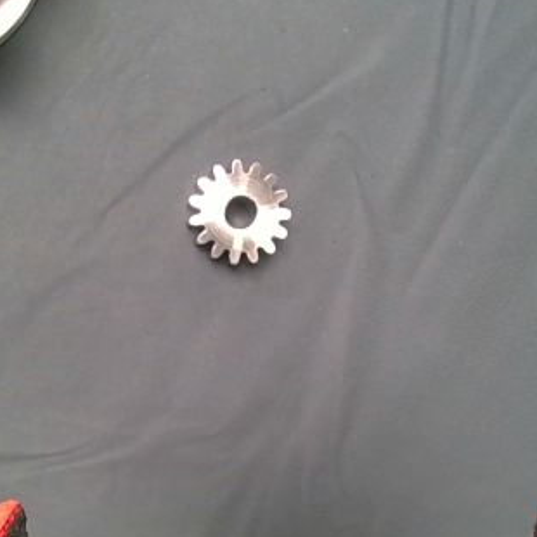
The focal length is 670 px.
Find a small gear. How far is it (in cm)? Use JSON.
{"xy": [243, 191], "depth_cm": 32.5}
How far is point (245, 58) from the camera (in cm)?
34.3
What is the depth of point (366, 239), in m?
0.36
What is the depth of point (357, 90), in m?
0.35
